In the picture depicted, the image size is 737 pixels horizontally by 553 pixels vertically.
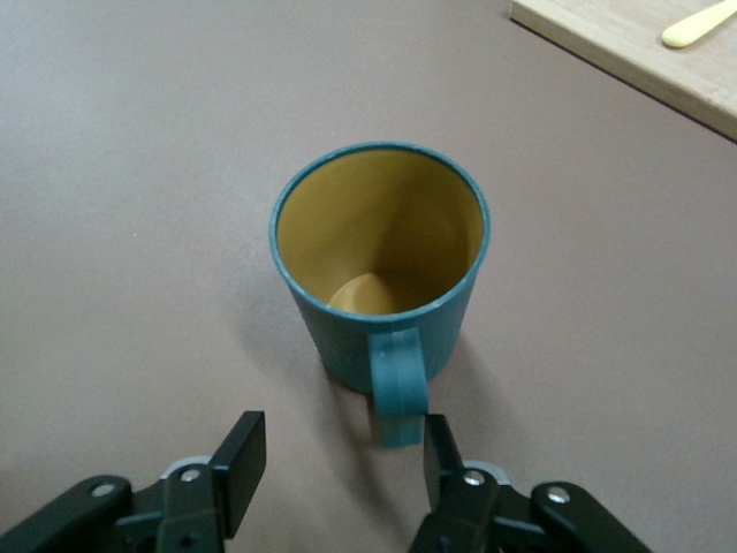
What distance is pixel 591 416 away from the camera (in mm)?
218

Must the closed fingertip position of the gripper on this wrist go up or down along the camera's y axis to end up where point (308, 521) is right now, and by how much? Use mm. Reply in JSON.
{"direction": "down", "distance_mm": 47}

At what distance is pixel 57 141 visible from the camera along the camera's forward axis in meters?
0.347

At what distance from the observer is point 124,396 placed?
9.31 inches

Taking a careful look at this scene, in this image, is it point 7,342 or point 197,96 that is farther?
point 197,96

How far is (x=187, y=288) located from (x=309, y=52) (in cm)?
24.5

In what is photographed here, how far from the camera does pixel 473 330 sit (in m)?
0.246

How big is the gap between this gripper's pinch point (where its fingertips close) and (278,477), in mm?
66

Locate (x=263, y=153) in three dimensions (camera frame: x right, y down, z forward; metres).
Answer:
(-0.080, -0.094, 0.327)

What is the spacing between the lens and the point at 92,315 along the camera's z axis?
0.865 ft

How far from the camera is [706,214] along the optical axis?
27.7 cm

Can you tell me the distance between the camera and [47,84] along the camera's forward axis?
1.273 feet

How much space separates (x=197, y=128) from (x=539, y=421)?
315mm

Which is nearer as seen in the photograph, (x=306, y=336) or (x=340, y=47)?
(x=306, y=336)

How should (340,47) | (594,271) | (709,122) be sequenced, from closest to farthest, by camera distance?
1. (594,271)
2. (709,122)
3. (340,47)

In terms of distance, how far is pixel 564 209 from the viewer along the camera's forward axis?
286 mm

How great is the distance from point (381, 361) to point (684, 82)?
32.4 centimetres

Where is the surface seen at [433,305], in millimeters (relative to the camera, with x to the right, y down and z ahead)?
(21, 8, 152)

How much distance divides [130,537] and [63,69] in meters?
0.446

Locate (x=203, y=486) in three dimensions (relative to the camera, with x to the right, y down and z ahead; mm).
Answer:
(-41, 50, 109)

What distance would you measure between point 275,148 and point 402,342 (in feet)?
0.743

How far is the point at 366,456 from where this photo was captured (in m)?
0.214

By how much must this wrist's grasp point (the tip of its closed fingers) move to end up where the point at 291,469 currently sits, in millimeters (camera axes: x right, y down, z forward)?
(-28, 28, 49)

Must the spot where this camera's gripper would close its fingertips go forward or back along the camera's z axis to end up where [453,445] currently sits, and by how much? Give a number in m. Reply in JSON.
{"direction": "back", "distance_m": 0.029}

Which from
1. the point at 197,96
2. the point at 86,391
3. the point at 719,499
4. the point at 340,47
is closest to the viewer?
the point at 719,499

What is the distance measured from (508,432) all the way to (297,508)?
106 millimetres

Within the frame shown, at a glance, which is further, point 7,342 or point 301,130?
point 301,130
